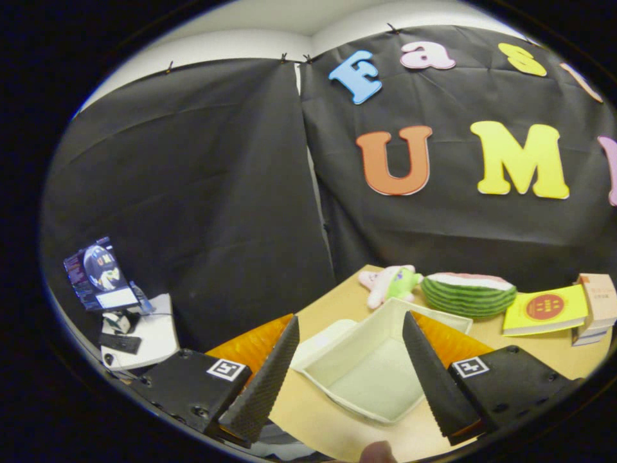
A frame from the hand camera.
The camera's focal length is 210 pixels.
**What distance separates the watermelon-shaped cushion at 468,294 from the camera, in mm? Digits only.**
396

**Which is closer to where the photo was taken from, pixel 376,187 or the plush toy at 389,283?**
plush toy at 389,283

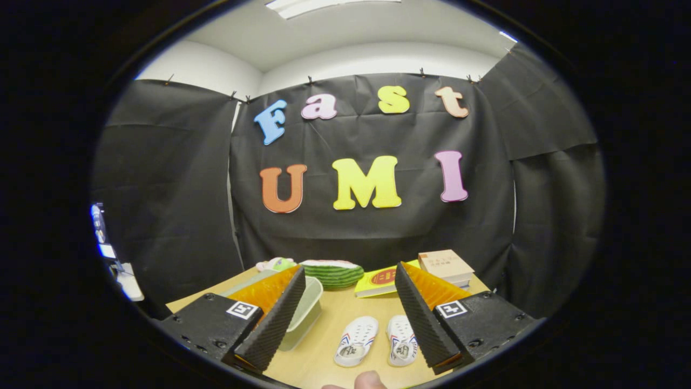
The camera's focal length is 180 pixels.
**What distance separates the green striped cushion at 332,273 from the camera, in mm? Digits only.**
650

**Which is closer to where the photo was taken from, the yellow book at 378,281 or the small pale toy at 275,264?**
yellow book

